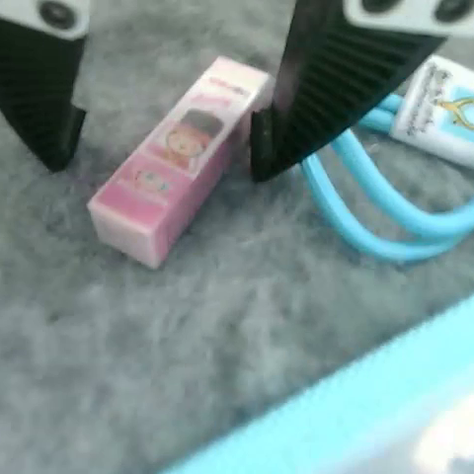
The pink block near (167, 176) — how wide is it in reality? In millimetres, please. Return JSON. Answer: {"estimate_mm": 21}
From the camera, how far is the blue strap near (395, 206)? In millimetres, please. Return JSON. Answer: {"estimate_mm": 112}
